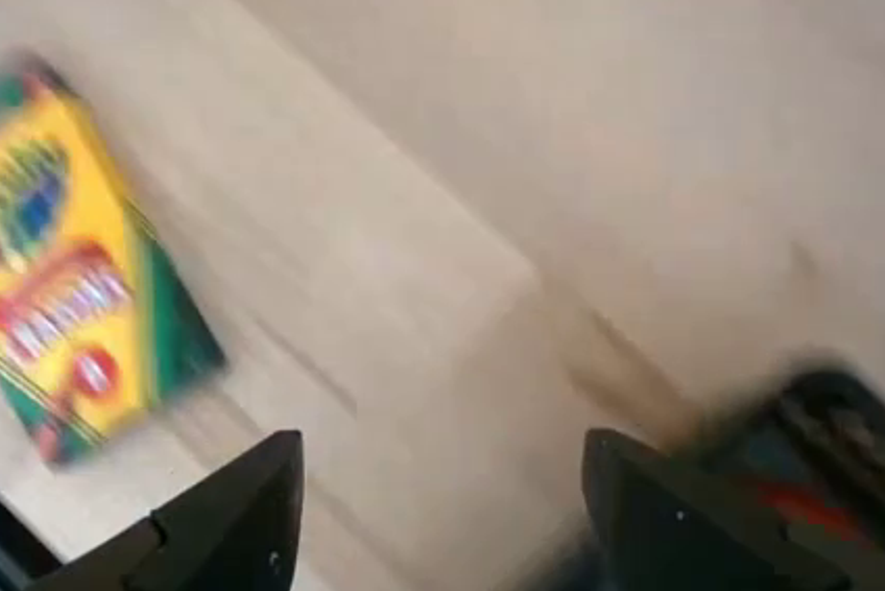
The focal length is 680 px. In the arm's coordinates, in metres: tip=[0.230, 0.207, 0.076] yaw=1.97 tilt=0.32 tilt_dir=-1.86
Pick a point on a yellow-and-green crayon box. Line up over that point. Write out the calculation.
Yellow-and-green crayon box: at (78, 310)
Going straight down, the gripper lands at: (502, 362)
Gap right in the picture: about -0.131 m
Gap up in the picture: about 0.013 m
Picture right, in the arm's axes = (cos(yaw), sin(yaw)) = (cos(1.97), sin(1.97)) = (-0.389, 0.921)
Picture up, in the arm's axes = (-sin(yaw), cos(yaw)) = (-0.921, -0.389)
Move = gap right * picture right + gap up * picture up = -0.131 * (-0.389, 0.921) + 0.013 * (-0.921, -0.389) = (0.039, -0.126) m
Goal = tip + move = (0.230, 0.207) + (0.039, -0.126) = (0.269, 0.081) m
Distance to move = sqrt(0.039^2 + (-0.126)^2) = 0.132 m
Already lined up (within 0.02 m)? 0.132 >= 0.02, so no
